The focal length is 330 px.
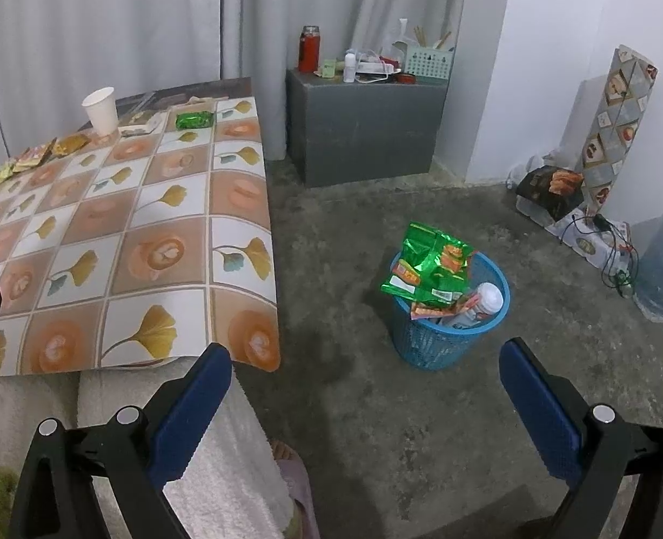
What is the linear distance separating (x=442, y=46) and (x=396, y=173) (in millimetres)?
562

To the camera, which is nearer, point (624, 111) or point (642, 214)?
point (624, 111)

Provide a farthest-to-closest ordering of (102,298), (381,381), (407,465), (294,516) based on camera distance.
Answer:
(381,381), (407,465), (294,516), (102,298)

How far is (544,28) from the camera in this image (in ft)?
2.733

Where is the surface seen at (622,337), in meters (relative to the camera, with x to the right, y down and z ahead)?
(0.917, 0.233, 0.747)

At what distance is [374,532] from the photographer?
18.61 inches

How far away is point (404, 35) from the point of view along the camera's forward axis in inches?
40.10

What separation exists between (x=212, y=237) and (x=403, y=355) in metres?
0.561

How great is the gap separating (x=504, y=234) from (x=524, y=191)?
0.610 feet

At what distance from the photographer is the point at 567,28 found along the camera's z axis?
2.712 ft

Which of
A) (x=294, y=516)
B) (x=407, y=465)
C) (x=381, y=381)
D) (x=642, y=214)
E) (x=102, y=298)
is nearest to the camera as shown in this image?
(x=102, y=298)

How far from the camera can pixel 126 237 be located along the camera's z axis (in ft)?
0.988

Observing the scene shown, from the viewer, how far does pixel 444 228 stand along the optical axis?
110.0 centimetres

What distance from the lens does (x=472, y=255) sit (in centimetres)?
68.9

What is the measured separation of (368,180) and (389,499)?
3.648 feet

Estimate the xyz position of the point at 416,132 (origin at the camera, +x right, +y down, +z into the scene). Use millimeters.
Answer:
(326, -537, 1197)

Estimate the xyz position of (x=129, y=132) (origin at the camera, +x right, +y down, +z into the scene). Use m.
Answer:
(-0.379, -0.243, 0.497)

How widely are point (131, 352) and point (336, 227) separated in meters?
0.916

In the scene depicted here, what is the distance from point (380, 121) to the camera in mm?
1119

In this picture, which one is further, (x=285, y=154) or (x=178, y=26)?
(x=285, y=154)

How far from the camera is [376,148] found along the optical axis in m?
1.194

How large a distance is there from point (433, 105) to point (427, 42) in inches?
10.69

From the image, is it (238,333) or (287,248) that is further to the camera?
(287,248)
